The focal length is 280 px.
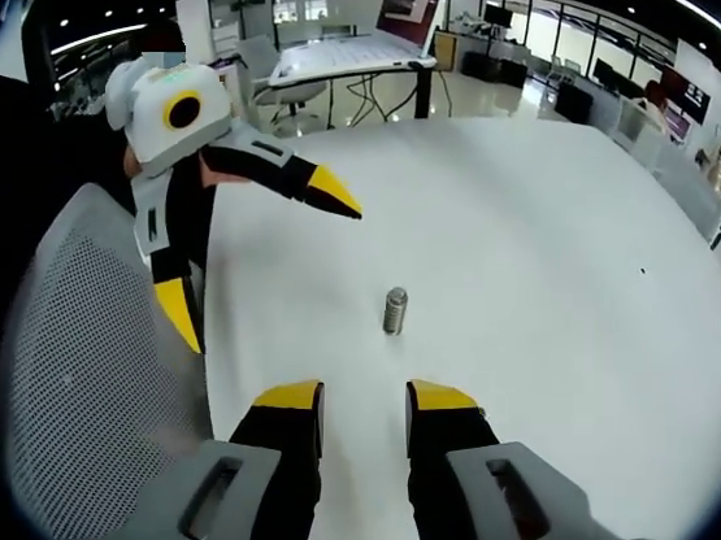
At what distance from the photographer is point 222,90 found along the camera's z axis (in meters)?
0.139

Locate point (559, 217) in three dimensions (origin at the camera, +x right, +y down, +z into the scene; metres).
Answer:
(0.296, -0.076, 0.328)

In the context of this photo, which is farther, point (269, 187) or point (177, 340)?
point (177, 340)

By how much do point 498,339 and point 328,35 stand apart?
5454 millimetres

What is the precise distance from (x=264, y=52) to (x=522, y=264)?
2296mm

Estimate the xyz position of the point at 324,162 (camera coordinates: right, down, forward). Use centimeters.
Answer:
(-5.7, -16.8, 40.7)

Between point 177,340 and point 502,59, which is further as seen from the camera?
point 502,59

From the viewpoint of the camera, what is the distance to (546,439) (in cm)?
16.2

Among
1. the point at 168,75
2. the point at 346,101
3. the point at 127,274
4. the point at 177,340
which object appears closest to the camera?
the point at 168,75

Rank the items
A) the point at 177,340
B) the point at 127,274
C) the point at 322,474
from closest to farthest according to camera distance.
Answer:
the point at 322,474, the point at 127,274, the point at 177,340

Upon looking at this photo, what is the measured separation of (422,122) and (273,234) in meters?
0.400

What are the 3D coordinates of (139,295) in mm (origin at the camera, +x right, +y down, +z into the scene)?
(-208, 25, 198)

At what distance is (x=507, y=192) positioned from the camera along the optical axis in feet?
1.174

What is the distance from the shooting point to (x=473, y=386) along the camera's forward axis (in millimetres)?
201

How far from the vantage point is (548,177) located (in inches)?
15.50

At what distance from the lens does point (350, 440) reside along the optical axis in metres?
0.180

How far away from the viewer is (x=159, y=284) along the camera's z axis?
13.5 centimetres

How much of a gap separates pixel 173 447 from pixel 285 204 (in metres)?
0.311

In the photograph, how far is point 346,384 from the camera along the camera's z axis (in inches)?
8.20

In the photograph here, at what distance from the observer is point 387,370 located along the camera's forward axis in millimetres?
215

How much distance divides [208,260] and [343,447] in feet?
0.822

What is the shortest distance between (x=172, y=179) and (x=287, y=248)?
0.158 m

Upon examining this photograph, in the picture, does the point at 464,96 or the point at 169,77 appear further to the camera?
the point at 464,96
